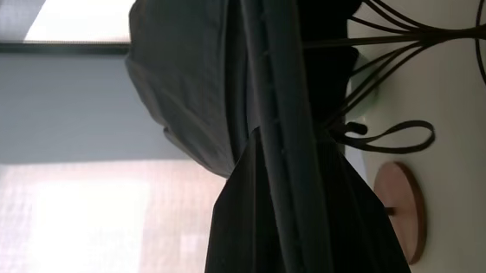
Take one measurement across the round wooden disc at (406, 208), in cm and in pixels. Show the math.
Real size ≈ 12.7 cm
Edges: (385, 163), (424, 247)
Size in the image = √((424 - 385)² + (247 - 163)²) = 93 px
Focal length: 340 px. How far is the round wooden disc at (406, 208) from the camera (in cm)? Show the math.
Depth = focal length · real size / size in the image = 340 · 12.7 / 93 = 46.4 cm
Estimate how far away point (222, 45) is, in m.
0.136
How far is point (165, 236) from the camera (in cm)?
74.1
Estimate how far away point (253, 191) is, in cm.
7.0
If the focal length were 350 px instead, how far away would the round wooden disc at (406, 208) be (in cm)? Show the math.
Depth = focal length · real size / size in the image = 350 · 12.7 / 93 = 47.8 cm
